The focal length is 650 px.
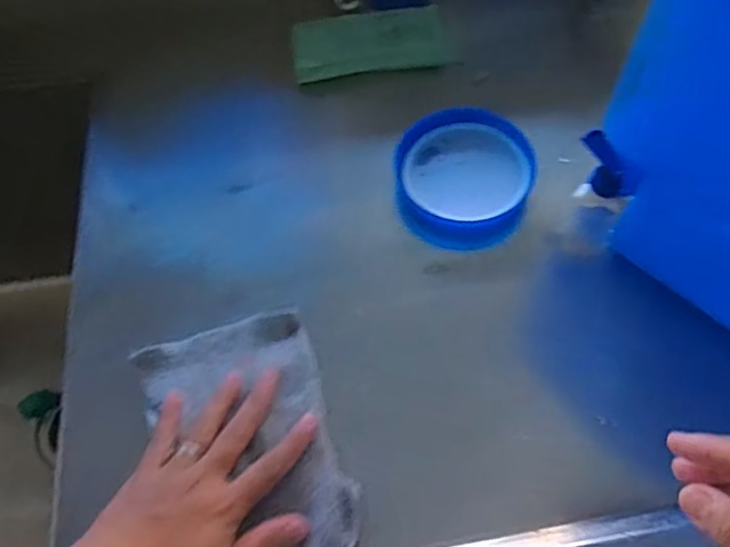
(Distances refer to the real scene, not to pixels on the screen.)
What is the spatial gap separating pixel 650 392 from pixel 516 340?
0.12 m

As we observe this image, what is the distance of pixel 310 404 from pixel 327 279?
108mm

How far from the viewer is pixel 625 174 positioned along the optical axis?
488 mm

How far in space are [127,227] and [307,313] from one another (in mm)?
177

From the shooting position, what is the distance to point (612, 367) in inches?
21.90

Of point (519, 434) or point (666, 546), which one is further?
point (519, 434)

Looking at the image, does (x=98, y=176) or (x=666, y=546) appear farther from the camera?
(x=98, y=176)

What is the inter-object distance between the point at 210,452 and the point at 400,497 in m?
0.15

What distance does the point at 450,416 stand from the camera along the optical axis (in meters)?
0.54

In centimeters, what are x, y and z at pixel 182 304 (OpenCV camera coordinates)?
(-14.7, 2.4, 54.2)

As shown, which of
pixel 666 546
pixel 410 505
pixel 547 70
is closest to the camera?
pixel 666 546

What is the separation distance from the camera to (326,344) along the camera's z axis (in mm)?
520

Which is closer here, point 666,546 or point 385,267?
point 666,546

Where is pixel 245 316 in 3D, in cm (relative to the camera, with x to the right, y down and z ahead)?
(-9.4, 3.4, 53.1)

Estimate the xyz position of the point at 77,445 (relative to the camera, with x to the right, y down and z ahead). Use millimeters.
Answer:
(-212, 127, 509)

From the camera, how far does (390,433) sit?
516 millimetres

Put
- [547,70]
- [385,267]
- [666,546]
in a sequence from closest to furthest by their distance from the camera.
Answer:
[666,546]
[385,267]
[547,70]

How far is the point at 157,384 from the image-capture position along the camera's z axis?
50.6cm

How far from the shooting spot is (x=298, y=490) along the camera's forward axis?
0.46 meters

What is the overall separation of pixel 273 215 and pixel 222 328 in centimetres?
11.3

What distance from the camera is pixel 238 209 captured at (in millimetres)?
578

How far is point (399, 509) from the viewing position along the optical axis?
1.637 ft

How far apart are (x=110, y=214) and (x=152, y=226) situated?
38 millimetres
